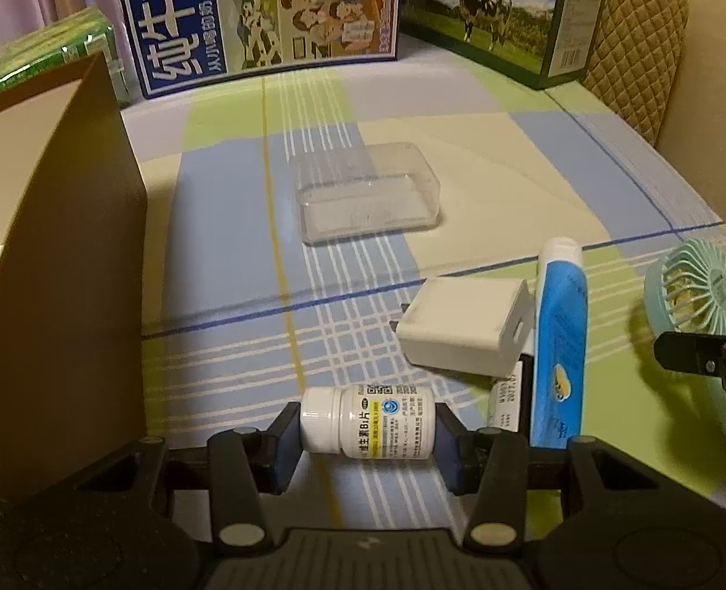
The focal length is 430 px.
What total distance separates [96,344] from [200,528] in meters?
0.086

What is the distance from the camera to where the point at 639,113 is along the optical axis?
2.242 ft

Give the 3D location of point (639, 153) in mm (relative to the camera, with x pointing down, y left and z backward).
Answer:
(-144, -273, -347)

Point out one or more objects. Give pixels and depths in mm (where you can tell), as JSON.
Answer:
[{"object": "open brown cardboard box", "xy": [63, 287], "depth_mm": 125}, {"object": "white charger", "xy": [466, 328], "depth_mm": 178}, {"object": "clear plastic box", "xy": [368, 192]}, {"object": "fan", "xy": [691, 293], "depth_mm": 179}, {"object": "small white pill bottle", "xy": [368, 423], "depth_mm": 132}, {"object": "blue tube", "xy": [558, 345], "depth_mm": 191}]

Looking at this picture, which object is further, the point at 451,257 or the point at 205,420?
the point at 451,257

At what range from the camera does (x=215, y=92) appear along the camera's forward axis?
1.266 ft

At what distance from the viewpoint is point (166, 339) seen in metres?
0.214

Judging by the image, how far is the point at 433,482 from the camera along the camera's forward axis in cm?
17.1

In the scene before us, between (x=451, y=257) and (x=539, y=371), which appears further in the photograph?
(x=451, y=257)

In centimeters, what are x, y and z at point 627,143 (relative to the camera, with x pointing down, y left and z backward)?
(-15.7, -26.6, -35.6)

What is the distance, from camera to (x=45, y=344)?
0.105 metres

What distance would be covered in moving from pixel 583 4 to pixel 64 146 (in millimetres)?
496

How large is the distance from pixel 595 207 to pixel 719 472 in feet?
0.686

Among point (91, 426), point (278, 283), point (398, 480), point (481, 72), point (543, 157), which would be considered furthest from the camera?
point (481, 72)

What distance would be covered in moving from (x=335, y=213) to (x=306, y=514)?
17.9cm

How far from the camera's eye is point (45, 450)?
0.088 m

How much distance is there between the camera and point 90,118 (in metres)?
0.168

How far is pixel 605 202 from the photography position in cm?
29.3
